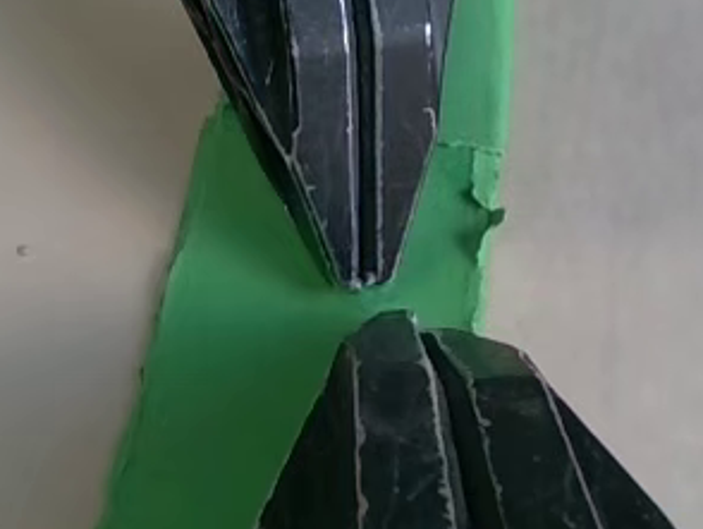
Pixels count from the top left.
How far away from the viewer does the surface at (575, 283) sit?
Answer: 11.5 centimetres
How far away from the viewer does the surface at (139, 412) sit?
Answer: 10.7 centimetres
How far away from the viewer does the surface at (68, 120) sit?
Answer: 12.5 centimetres
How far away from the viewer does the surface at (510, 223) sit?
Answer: 11.8 centimetres
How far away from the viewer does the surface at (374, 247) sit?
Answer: 10.1 centimetres
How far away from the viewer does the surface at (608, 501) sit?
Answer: 6.7 centimetres
